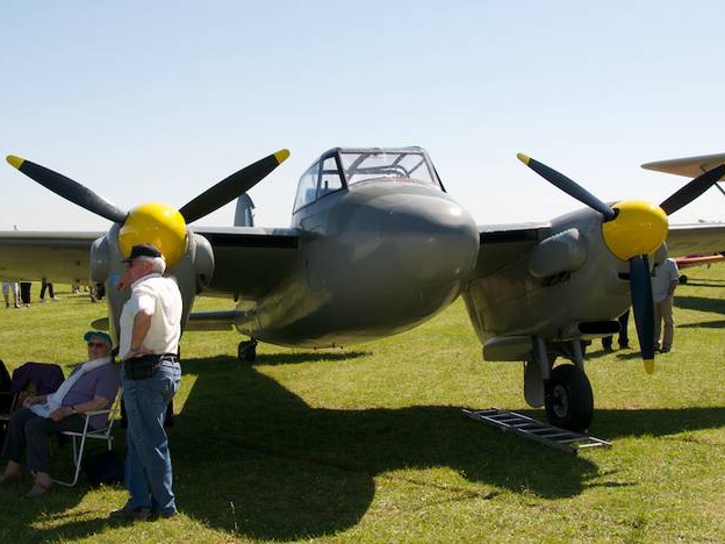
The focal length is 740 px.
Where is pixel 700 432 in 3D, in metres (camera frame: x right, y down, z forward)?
(3.81, 1.82, 8.71)

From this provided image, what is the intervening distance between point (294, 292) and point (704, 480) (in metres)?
4.47

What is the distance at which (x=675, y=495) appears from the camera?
639cm

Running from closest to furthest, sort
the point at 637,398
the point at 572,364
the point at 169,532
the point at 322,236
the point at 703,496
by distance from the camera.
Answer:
the point at 169,532
the point at 703,496
the point at 322,236
the point at 572,364
the point at 637,398

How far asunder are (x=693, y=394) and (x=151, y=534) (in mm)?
8470

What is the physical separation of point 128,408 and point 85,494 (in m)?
1.31

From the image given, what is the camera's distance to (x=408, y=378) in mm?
12764

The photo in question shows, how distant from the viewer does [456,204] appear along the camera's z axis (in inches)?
284

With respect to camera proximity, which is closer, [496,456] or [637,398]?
[496,456]

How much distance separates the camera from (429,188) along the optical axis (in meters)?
7.50

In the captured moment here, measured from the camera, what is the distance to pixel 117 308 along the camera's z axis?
22.3 ft

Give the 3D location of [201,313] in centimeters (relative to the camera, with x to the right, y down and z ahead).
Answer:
(-243, 62, 1109)

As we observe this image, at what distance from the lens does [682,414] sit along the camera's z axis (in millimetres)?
9746

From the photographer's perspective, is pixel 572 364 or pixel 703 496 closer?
pixel 703 496

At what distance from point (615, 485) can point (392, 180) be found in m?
3.62

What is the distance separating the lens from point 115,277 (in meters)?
6.75

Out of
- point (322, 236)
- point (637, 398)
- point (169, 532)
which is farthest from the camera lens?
point (637, 398)

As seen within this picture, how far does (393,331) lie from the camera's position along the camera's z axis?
8188mm

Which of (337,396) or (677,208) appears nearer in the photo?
(677,208)

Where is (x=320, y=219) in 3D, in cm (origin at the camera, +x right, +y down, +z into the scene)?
(-45, -56, 785)

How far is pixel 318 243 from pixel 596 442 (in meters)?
3.62

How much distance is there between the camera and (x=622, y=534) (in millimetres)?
5449

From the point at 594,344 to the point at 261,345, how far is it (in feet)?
24.9
